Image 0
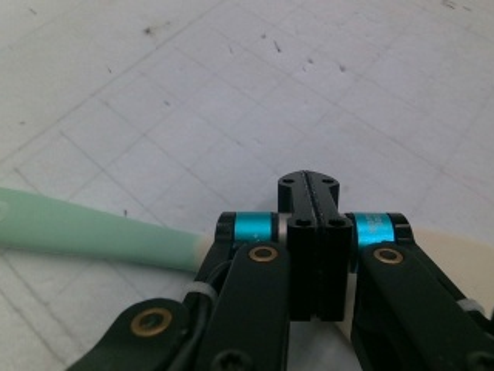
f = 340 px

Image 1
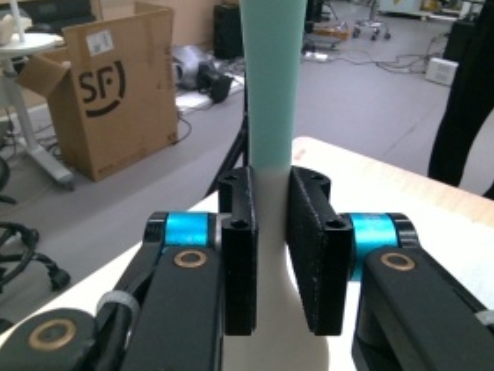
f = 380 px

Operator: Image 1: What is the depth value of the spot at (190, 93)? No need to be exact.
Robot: The distance between the lens and the spot at (190, 93) is 254 centimetres.
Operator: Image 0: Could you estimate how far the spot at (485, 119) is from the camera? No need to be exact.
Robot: The z-distance from the camera to the spot at (485, 119) is 13 centimetres.
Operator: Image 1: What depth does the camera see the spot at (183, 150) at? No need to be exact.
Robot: Along the camera's viewing axis, the spot at (183, 150) is 202 centimetres out.
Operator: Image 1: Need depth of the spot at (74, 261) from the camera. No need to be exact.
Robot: The depth of the spot at (74, 261) is 134 centimetres.
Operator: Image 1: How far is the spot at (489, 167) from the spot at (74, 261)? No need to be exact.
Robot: Straight-line distance, the spot at (489, 167) to the spot at (74, 261): 198 centimetres.
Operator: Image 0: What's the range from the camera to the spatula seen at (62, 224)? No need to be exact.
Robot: Along the camera's viewing axis, the spatula seen at (62, 224) is 10 centimetres out.
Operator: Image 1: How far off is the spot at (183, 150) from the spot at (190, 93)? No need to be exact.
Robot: The distance from the spot at (190, 93) to the spot at (183, 150) is 68 centimetres.
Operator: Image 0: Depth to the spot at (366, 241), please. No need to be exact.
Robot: In camera coordinates, the spot at (366, 241) has a depth of 8 centimetres.
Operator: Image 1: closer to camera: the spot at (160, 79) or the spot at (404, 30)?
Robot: Of the two, the spot at (160, 79) and the spot at (404, 30), the one nearest the camera is the spot at (160, 79).
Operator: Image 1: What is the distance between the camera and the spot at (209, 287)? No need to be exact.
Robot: Looking through the camera, the spot at (209, 287) is about 6 centimetres away.
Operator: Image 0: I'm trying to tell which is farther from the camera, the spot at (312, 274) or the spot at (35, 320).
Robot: Checking the spot at (312, 274) against the spot at (35, 320), the farther from the camera turns out to be the spot at (35, 320).
